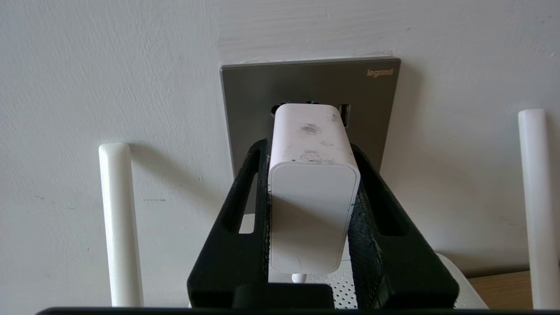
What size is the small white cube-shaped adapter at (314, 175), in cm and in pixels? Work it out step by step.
Actual size ≈ 7.1 cm
Edge pixels: (314, 104), (314, 273)
Size in the image = 273 - 104 = 169 px
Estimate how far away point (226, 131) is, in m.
0.155
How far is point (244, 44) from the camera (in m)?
0.134
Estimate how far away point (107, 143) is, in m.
0.148
